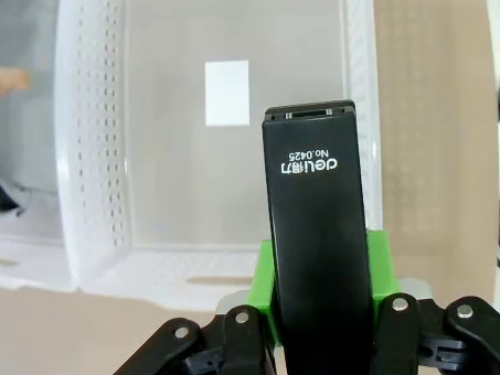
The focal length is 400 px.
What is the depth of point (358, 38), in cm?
25.1
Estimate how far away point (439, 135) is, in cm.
30.3
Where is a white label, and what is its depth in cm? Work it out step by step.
Location: (226, 93)
Edge pixels: (227, 62), (227, 125)
Span in pixels = 125 - 62 = 63 px
Physical span ≈ 5.0 cm
Depth = focal length · physical span / span in pixels = 400 · 5.0 / 63 = 31.7 cm
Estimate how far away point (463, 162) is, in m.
0.303
